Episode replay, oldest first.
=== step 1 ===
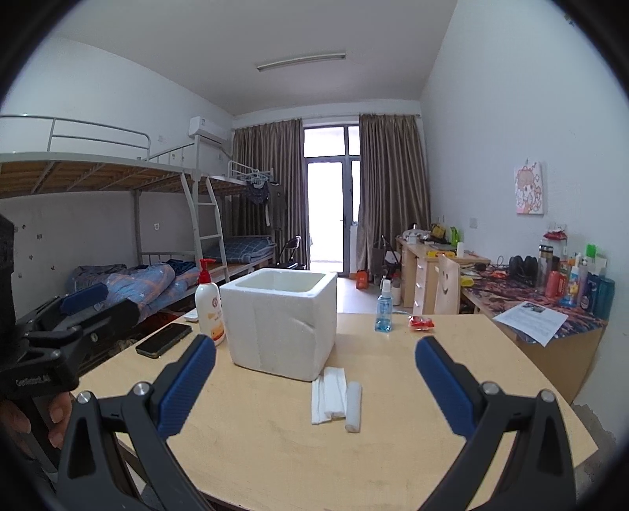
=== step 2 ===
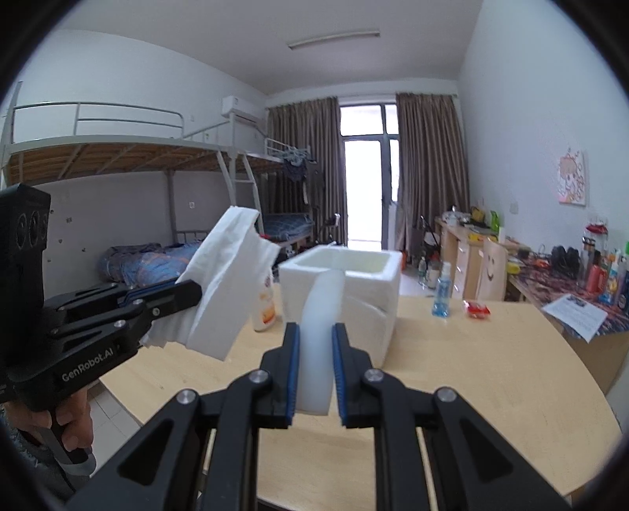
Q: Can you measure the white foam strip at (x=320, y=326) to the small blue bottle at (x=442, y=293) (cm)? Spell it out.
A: forty-eight centimetres
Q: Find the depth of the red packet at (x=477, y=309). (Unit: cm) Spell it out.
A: forty-eight centimetres
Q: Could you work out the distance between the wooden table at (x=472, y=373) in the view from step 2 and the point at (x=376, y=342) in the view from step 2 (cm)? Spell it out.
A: nineteen centimetres
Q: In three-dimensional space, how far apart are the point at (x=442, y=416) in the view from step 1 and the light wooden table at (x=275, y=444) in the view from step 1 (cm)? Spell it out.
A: twenty-four centimetres
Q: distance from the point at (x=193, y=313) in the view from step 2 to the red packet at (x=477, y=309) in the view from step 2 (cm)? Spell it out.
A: fifty-eight centimetres
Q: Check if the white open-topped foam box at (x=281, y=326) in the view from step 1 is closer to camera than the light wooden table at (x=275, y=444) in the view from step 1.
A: no
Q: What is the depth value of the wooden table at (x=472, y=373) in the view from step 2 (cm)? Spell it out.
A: thirty-one centimetres
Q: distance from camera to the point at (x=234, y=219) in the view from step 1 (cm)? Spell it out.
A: four hundred eleven centimetres
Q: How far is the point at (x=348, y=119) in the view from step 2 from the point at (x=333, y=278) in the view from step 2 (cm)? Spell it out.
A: four hundred twenty-two centimetres
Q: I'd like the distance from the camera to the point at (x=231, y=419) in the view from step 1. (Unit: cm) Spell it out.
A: twenty-nine centimetres
